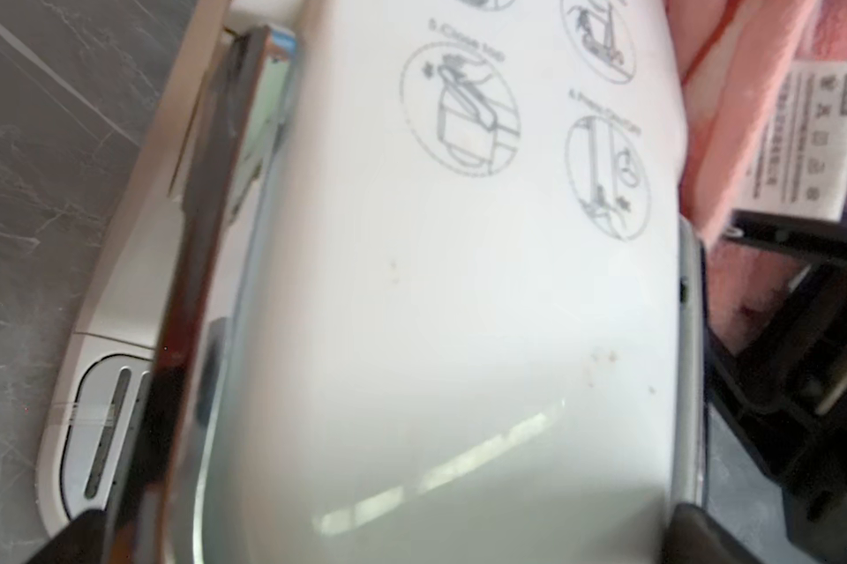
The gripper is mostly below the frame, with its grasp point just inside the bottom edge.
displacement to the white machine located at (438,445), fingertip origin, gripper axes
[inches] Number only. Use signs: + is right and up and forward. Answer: [0.2, 1.2, -0.4]
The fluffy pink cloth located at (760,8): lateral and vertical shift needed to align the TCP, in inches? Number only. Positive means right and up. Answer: [3.4, 2.5]
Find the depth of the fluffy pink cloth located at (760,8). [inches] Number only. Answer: 5.4
